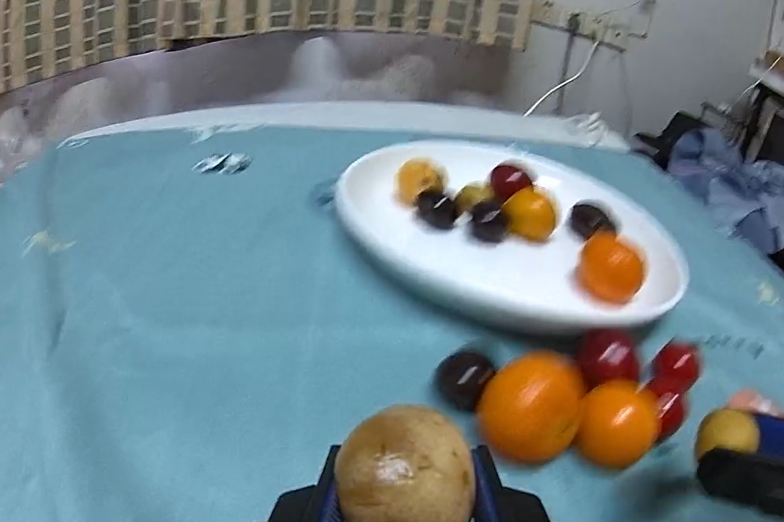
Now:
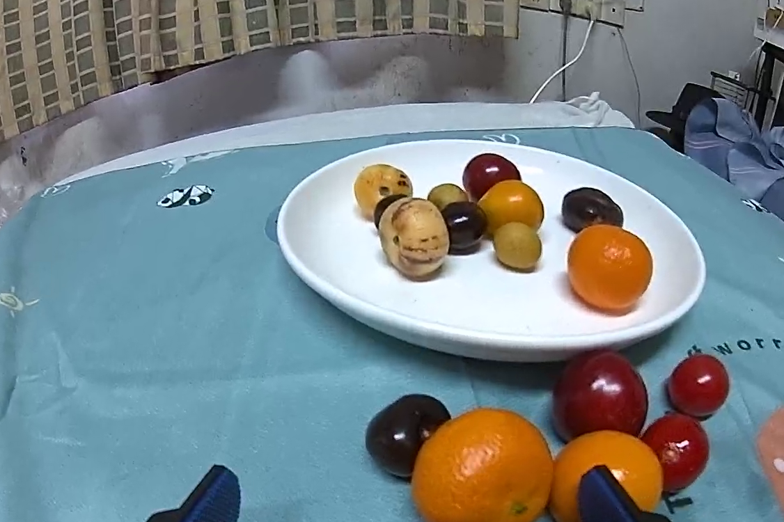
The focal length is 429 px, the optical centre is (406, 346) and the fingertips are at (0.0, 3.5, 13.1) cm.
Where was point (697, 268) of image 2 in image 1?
[680, 276]
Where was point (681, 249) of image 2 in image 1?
[668, 261]
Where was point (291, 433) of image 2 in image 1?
[363, 374]
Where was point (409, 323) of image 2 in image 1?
[457, 294]
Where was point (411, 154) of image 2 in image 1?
[441, 153]
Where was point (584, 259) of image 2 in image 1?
[595, 259]
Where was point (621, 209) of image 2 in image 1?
[621, 224]
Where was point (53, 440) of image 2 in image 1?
[116, 372]
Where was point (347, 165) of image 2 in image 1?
[389, 155]
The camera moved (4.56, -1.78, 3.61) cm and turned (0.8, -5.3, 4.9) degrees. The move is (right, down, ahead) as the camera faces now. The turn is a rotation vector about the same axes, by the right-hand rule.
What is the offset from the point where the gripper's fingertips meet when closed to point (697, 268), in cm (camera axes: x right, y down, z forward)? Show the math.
Same point in image 1: (680, 276)
Lens distortion: too large to triangulate
Estimated depth ~ 19.4 cm
Right of the camera ~ 16.0 cm
Down from the camera ~ -4.3 cm
Offset = (right, down, depth) - fingertips = (16.0, -4.3, 19.4) - (0.0, 3.5, 13.1) = (16.0, -7.8, 6.3) cm
Between the fingers? no
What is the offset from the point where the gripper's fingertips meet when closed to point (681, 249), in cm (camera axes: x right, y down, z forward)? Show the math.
Same point in image 1: (668, 261)
Lens distortion: too large to triangulate
Estimated depth ~ 22.1 cm
Right of the camera ~ 17.0 cm
Down from the camera ~ -6.0 cm
Offset = (right, down, depth) - fingertips = (17.0, -6.0, 22.1) - (0.0, 3.5, 13.1) = (17.0, -9.5, 9.0) cm
Between the fingers? no
